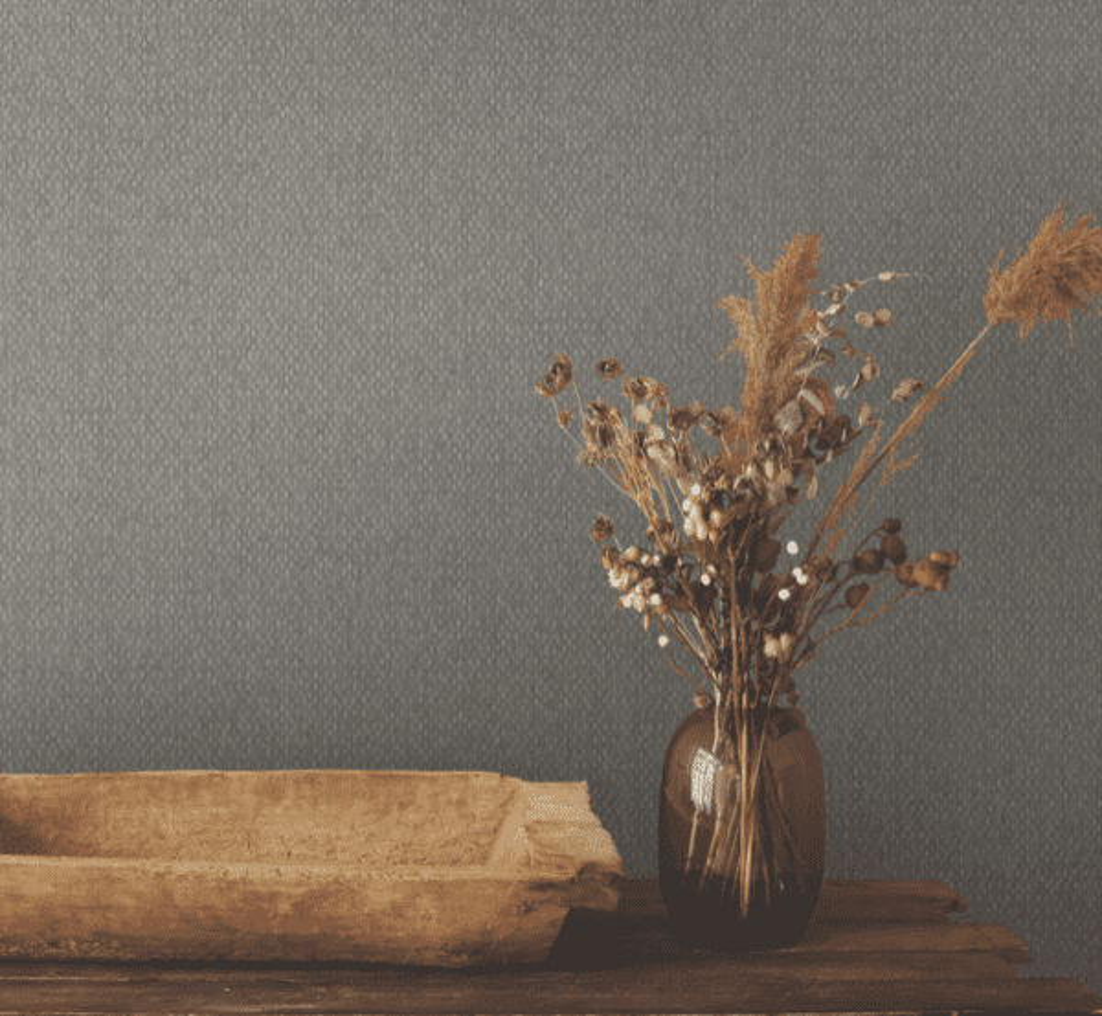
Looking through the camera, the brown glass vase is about one hundred forty-two centimetres away.
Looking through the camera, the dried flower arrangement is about one hundred thirty-six centimetres away.
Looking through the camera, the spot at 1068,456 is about one hundred seventy-six centimetres away.
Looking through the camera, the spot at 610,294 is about one hundred seventy-six centimetres away.
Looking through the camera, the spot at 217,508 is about one hundred seventy-six centimetres away.
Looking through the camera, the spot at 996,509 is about one hundred seventy-six centimetres away.
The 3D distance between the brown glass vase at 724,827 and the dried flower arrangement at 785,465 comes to thirty-three centimetres.
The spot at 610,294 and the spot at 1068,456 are fifty-four centimetres apart.
